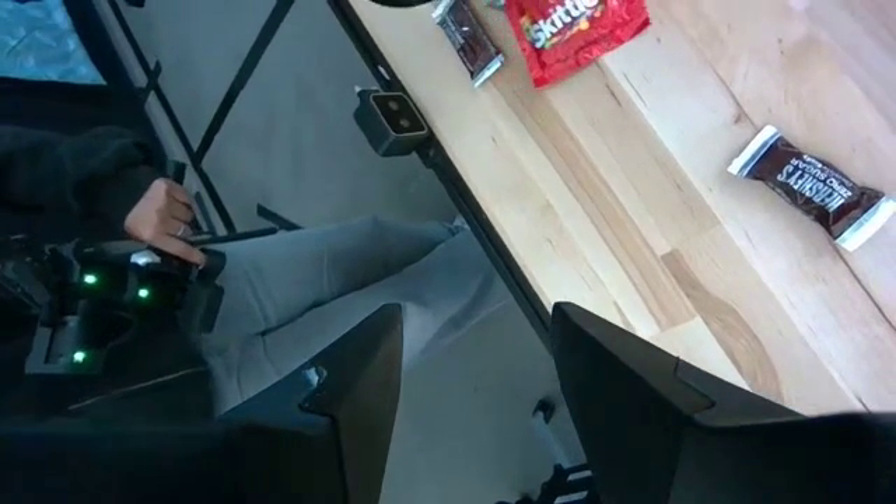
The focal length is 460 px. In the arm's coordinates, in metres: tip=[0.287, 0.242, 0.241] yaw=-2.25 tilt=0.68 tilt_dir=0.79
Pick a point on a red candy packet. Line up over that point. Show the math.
Red candy packet: at (567, 30)
Where the gripper would land: (701, 195)
Error right in the picture: about -0.096 m
Error up in the picture: about 0.105 m
Picture right, in the arm's axes = (cos(yaw), sin(yaw)) = (cos(-2.25), sin(-2.25)) = (-0.628, -0.778)
Picture up, in the arm's axes = (-sin(yaw), cos(yaw)) = (0.778, -0.628)
Move = error right * picture right + error up * picture up = -0.096 * (-0.628, -0.778) + 0.105 * (0.778, -0.628) = (0.142, 0.009) m
New position = tip + move = (0.287, 0.242) + (0.142, 0.009) = (0.429, 0.251) m
Length of the move = sqrt(0.142^2 + 0.009^2) = 0.142 m
Already lined up (within 0.02 m)? 0.142 >= 0.02, so no
